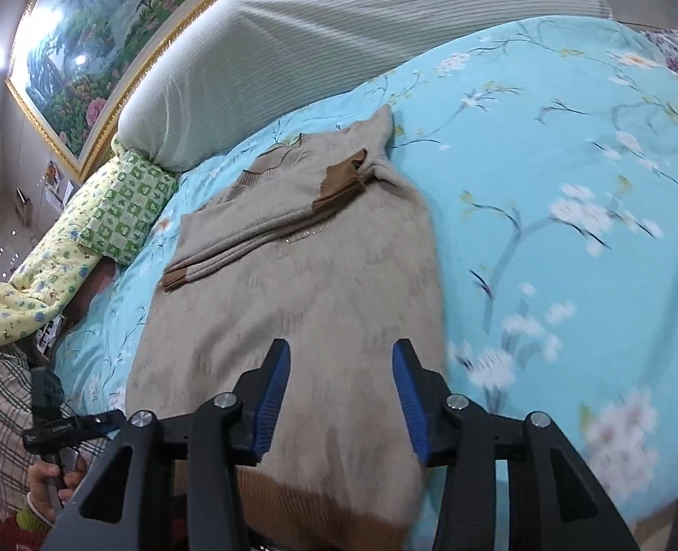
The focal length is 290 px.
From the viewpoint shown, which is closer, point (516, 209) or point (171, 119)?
point (516, 209)

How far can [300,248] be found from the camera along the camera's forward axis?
0.31m

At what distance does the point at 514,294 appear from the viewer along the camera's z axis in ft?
0.49

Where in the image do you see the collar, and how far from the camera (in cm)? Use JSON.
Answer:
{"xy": [268, 168], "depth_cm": 47.9}

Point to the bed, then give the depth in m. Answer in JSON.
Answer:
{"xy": [555, 173], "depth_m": 0.176}

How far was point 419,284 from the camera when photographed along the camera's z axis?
0.19 meters

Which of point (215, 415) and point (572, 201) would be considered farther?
point (572, 201)

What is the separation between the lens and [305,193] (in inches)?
14.49

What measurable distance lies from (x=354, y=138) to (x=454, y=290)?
32.2cm

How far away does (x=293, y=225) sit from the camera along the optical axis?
1.109 feet

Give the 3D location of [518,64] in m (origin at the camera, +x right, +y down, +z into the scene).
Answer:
(0.272, -0.320, 0.288)

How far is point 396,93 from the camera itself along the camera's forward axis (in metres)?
0.42

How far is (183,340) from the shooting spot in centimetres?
29.3

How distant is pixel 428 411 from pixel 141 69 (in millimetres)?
1196

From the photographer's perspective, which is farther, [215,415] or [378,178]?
[378,178]

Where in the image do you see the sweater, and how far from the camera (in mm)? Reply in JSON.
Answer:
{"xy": [296, 291], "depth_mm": 274}

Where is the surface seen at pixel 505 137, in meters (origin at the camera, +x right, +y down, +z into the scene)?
(0.169, -0.140, 0.235)

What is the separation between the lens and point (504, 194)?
0.646 ft

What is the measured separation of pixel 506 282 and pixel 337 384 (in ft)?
0.41

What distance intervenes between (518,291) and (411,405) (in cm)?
10.8
